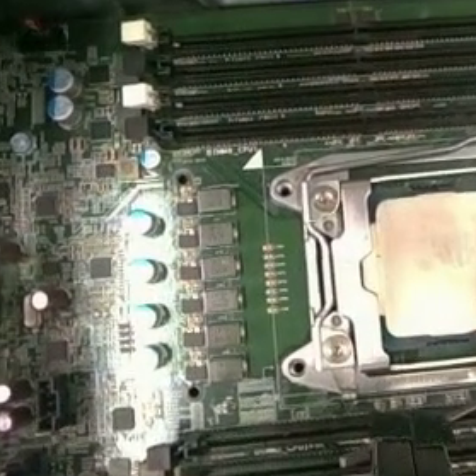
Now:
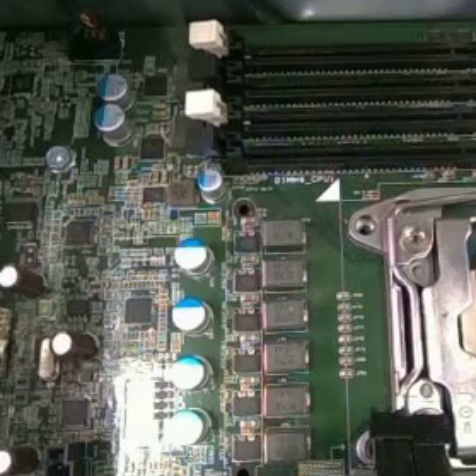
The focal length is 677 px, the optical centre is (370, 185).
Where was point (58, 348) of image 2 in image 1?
[38, 305]
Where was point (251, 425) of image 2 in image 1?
[198, 354]
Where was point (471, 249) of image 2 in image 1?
[371, 207]
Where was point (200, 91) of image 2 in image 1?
[133, 85]
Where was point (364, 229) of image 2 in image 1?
[284, 191]
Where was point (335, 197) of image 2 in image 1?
[258, 164]
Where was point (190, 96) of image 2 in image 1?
[125, 90]
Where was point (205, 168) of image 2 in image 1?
[146, 146]
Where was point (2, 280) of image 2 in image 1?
out of view
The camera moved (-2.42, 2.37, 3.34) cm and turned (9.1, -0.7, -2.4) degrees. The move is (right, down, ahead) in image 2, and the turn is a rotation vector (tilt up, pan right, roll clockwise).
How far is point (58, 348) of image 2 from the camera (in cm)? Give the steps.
Same point in image 1: (38, 305)
Lens distortion: small
With the camera's turn undone = (38, 305) rotated by (-9.1, 0.7, 2.4) degrees = (28, 404)
Shift in y = 404 - 348 = 56 px
Pixels from centre = 404 - 185 = 219 px
Depth = (focal length × move down - pixels from centre × move ahead) / shift = (677 × 2.37 - 219 × 3.34) / 56 = (1604.49 - 731.46) / 56 = 873.03 / 56 = 15.6 cm
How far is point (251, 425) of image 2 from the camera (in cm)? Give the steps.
Same point in image 1: (198, 354)
Lens distortion: small
With the camera's turn undone = (198, 354) rotated by (-9.1, 0.7, 2.4) degrees = (188, 465)
Shift in x = 188 - 251 = -63 px
Pixels from centre = 188 - 370 = -182 px
Depth = (focal length × move right - pixels from centre × move ahead) / shift = (677 × (-2.42) - (-182) × 3.34) / (-63) = (-1638.34 - (-607.88)) / (-63) = -1030.46 / (-63) = 16.4 cm
